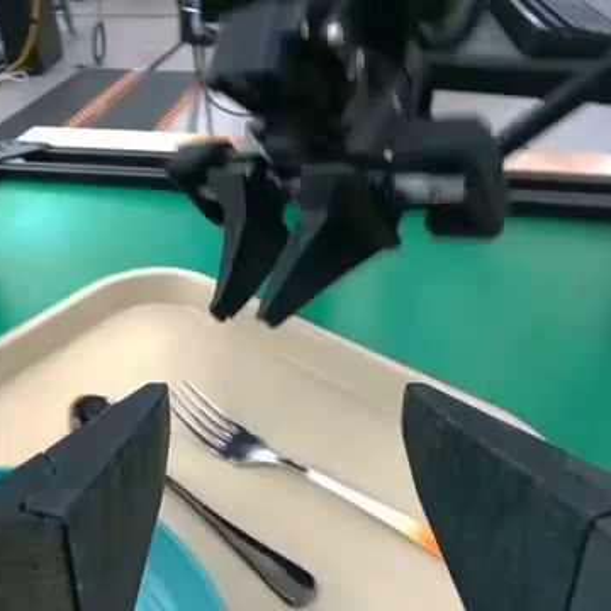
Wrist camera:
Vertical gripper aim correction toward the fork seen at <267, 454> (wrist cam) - Down
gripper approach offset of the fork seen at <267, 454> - 18.3 centimetres
